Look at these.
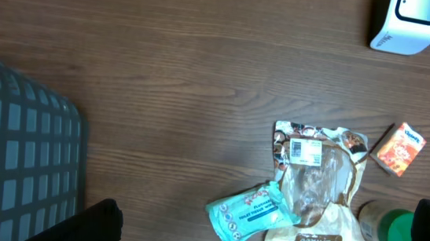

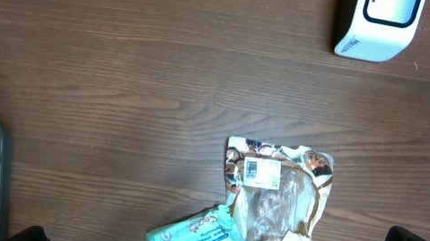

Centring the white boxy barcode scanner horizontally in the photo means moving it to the left.
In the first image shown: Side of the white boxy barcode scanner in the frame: right.
